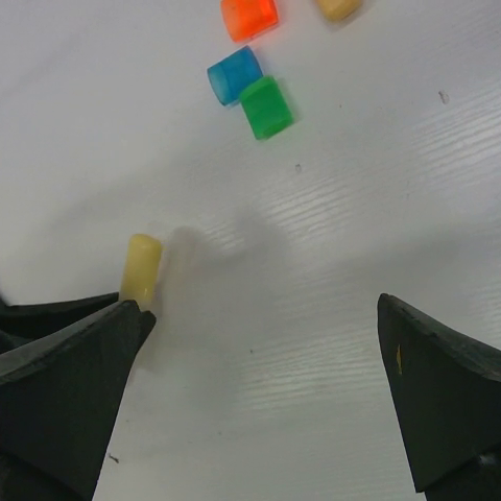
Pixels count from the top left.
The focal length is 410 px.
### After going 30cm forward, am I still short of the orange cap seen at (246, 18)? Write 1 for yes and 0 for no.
0

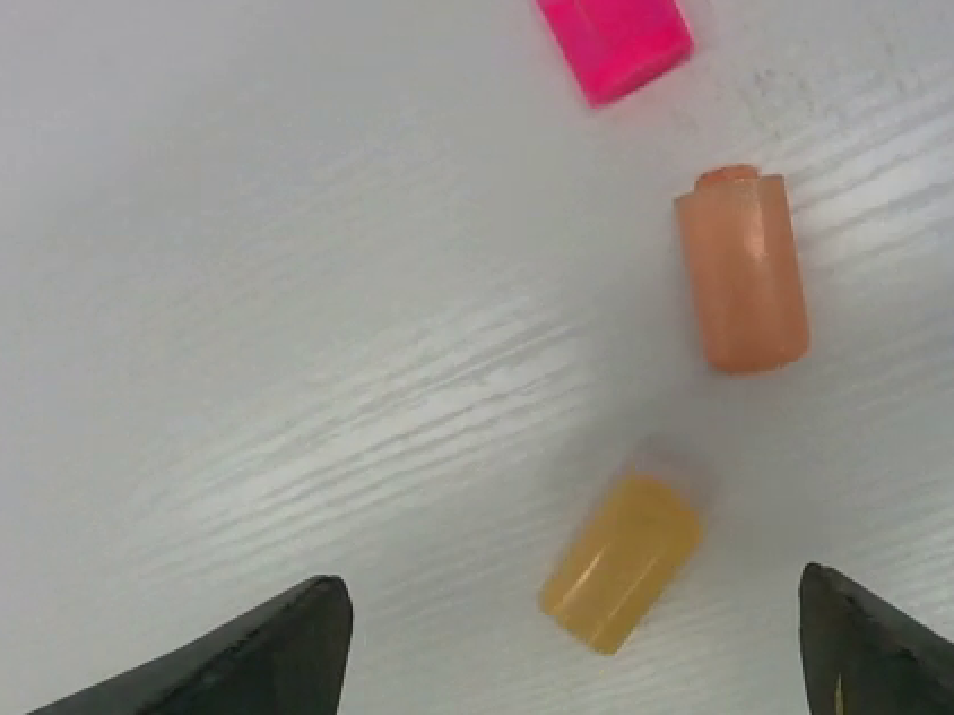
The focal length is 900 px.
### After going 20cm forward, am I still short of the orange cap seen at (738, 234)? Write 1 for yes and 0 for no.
0

